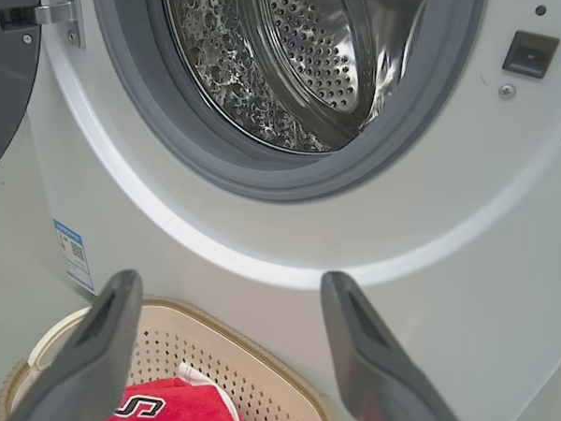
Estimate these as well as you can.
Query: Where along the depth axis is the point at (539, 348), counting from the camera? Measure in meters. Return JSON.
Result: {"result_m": 0.322}
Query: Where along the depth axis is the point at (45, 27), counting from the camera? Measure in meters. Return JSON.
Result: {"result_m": 0.452}
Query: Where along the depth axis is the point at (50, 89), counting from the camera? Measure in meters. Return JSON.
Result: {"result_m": 0.493}
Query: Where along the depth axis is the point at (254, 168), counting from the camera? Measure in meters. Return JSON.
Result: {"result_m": 0.415}
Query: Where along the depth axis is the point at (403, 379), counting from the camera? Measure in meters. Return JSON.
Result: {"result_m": 0.081}
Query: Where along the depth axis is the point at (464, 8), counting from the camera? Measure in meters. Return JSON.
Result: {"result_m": 0.287}
